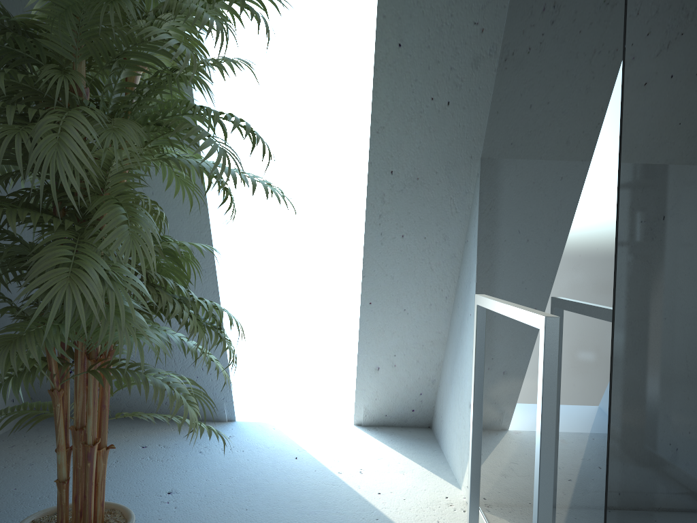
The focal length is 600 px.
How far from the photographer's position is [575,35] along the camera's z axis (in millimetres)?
1407

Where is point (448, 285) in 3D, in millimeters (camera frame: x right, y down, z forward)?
(459, 111, 2780)

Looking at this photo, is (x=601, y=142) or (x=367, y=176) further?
(x=367, y=176)

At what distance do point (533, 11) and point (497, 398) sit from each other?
120 centimetres

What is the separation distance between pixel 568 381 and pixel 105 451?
3.79 feet

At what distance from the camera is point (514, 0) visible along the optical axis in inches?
76.9

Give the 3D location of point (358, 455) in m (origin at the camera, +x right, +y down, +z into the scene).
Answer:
(0.05, 0.93, 2.90)

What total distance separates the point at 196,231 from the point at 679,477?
2.22 meters

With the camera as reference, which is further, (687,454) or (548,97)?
(687,454)

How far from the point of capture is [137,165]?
1.40 m

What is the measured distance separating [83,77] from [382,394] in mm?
2341

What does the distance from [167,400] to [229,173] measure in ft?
7.56

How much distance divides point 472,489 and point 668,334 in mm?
1162

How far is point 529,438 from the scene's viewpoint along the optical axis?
64.9 inches

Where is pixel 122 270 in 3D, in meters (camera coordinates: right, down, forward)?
(-0.45, 0.02, 1.21)

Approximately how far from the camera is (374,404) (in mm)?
3301

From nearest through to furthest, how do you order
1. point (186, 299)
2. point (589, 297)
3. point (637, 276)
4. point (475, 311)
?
point (589, 297), point (186, 299), point (475, 311), point (637, 276)

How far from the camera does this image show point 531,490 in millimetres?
1616

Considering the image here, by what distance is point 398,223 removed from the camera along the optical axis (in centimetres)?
257

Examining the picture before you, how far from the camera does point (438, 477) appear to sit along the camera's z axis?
266 cm

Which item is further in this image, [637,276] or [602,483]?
[637,276]

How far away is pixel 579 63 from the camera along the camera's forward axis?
4.52ft

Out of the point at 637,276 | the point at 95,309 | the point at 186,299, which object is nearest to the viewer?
the point at 95,309
